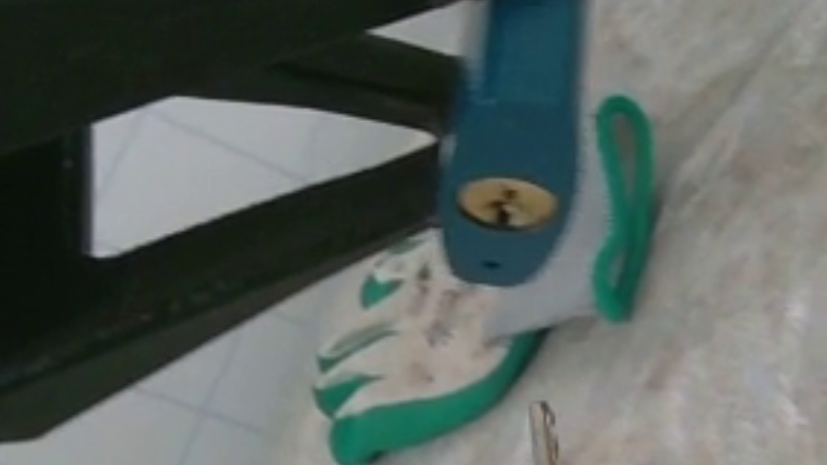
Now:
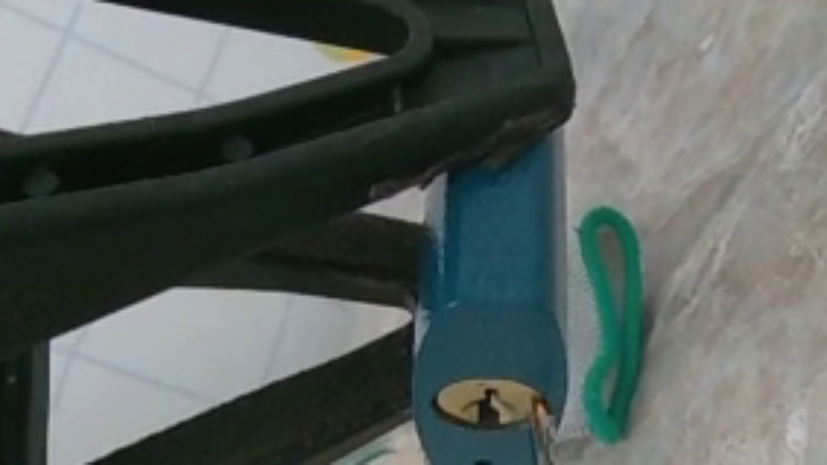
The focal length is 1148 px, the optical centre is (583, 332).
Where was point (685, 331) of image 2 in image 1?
[693, 218]
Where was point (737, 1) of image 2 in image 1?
out of view
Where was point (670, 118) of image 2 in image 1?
[686, 15]
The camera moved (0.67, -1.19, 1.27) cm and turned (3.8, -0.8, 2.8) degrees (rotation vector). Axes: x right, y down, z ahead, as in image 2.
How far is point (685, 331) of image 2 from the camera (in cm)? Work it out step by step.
Match in image 1: (693, 218)
Lens distortion: small
Without the rotation = (693, 218) rotated by (-3.8, 0.8, -2.8) degrees = (705, 289)
Shift in y = 289 − 331 = -42 px
Pixels from centre = 289 − 332 = -43 px
Depth = (focal length × move down − pixels from centre × move ahead) / shift = (1148 × (-1.19) − (-43) × 1.27) / (-42) = (-1366.12 − (-54.61)) / (-42) = -1311.51 / (-42) = 31.2 cm
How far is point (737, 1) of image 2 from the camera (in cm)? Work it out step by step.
Match in image 1: out of view, so can't triangulate
Depth ≈ 35.9 cm
